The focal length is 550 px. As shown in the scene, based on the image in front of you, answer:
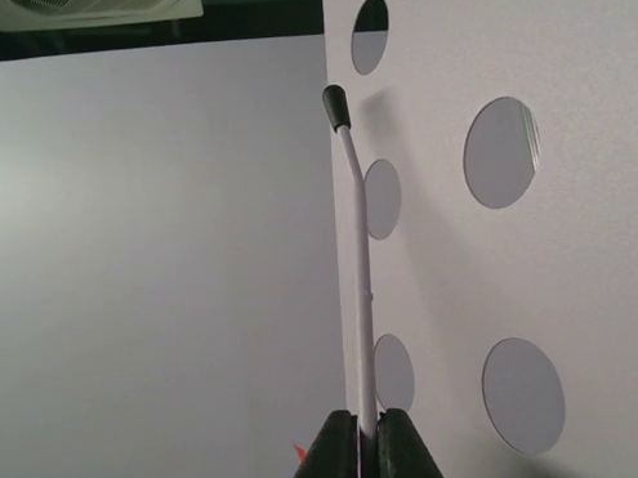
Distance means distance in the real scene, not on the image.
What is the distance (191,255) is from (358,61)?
562 mm

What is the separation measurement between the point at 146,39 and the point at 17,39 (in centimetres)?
67.1

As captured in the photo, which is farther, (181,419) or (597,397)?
(181,419)

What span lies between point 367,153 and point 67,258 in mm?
609

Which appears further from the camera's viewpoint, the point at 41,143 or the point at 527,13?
the point at 41,143

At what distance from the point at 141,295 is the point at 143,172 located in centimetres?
14.8

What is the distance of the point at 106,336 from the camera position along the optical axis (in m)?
0.658

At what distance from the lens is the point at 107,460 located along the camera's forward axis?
0.641 meters

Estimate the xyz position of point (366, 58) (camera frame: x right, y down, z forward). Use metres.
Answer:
(0.012, -0.044, 0.137)

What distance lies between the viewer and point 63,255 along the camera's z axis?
66.5 cm

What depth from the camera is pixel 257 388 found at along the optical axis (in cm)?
66.3

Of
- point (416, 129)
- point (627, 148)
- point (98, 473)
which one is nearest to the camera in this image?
point (627, 148)

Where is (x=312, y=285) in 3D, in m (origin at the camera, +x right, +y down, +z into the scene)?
(-0.006, 0.057, 0.681)

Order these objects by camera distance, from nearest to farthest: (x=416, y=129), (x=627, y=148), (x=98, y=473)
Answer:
(x=627, y=148)
(x=416, y=129)
(x=98, y=473)

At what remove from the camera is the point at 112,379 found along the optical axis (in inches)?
25.69

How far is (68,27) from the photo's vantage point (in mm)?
3280

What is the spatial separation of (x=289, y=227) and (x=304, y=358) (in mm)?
161

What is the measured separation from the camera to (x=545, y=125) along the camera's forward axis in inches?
3.44

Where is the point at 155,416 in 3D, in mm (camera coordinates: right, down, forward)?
(-188, 206, 651)

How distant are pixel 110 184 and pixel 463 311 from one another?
640mm

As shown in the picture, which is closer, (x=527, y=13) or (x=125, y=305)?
(x=527, y=13)

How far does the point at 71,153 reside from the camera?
2.228 feet

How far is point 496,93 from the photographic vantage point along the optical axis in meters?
0.097
